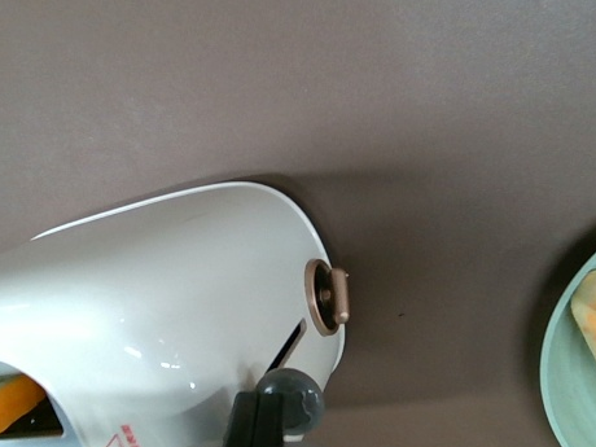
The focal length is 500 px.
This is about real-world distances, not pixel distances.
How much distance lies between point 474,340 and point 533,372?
37 millimetres

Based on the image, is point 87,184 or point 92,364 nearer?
point 92,364

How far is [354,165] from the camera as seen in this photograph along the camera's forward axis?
0.907 feet

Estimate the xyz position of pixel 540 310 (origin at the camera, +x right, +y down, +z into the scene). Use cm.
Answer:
(13.1, 4.7, 26.7)

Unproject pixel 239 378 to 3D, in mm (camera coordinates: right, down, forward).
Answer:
(-20, 53, 168)

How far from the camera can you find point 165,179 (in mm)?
313

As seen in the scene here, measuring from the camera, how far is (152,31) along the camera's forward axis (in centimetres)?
29.0

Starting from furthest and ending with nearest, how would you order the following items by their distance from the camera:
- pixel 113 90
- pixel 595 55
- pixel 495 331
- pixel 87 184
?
1. pixel 87 184
2. pixel 113 90
3. pixel 495 331
4. pixel 595 55

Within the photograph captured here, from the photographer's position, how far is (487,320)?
0.910ft

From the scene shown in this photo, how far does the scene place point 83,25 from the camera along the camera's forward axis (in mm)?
302

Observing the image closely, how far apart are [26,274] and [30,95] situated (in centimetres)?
19.6

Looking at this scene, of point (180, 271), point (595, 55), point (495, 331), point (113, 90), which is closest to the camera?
point (180, 271)

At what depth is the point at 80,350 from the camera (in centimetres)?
15.5

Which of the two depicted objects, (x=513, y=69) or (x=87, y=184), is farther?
(x=87, y=184)

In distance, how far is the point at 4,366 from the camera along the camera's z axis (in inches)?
6.76

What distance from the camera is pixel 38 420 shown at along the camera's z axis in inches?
7.42

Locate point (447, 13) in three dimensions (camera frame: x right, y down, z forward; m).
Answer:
(0.072, -0.101, 0.244)

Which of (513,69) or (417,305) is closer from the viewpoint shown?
(513,69)

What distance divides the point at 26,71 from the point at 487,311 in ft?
1.052

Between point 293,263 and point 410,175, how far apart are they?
82 mm

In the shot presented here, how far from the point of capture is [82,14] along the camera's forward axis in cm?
30.0

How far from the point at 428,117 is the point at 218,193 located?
0.386 feet

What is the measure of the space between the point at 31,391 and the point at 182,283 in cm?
7.5
